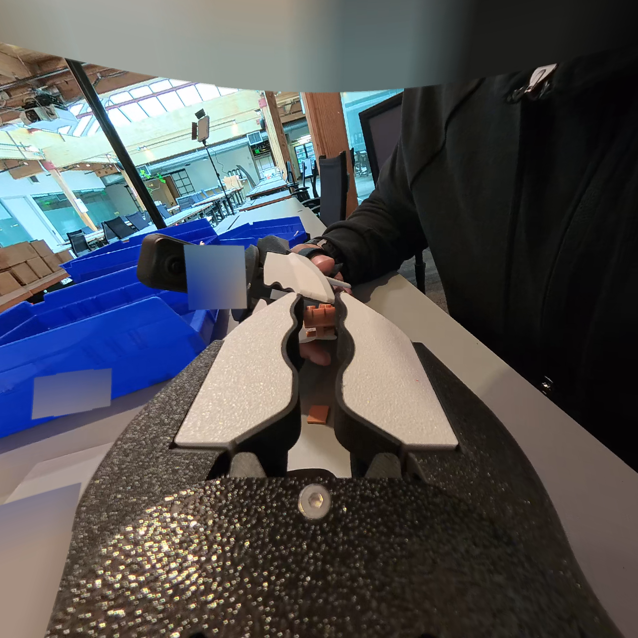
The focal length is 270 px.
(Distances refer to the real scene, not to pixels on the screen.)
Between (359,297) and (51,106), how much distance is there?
642.7 centimetres

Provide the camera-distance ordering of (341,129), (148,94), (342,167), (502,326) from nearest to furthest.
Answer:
(502,326), (342,167), (341,129), (148,94)

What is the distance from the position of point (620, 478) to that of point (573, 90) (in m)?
0.208

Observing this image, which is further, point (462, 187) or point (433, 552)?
point (462, 187)

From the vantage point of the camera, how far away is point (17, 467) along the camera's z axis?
256mm

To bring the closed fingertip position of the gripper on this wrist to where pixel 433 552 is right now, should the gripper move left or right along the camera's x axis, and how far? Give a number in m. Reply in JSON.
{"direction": "right", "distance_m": 0.019}

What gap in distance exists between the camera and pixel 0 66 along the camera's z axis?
138.62 inches

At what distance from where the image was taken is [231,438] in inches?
2.48

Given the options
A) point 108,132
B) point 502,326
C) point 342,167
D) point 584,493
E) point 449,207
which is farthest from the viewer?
point 108,132

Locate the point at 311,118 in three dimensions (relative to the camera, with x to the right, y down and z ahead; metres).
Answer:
(-0.041, -1.091, 1.458)

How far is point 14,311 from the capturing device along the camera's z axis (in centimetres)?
39.8

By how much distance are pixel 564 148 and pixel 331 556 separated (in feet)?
0.735

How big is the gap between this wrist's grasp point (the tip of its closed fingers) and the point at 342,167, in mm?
860

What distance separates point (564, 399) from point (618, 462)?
5.1 centimetres

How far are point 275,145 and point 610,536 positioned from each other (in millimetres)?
5912

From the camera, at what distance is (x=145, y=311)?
0.261m

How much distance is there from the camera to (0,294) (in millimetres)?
1834

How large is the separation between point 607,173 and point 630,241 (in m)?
0.037

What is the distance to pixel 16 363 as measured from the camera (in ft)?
0.846

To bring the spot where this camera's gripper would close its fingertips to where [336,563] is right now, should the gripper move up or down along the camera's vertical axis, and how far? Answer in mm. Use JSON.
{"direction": "down", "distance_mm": 49}

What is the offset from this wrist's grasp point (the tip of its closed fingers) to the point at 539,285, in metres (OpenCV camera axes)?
(0.151, -0.012, 0.040)

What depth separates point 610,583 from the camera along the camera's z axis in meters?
0.110

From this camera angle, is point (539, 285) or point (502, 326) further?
point (502, 326)

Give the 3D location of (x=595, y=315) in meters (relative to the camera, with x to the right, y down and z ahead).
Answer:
(0.156, -0.002, 0.151)

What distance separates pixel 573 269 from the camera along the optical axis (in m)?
0.156

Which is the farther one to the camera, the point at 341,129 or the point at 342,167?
the point at 341,129

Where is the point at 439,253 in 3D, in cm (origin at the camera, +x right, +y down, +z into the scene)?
(13.4, -7.3, 29.8)
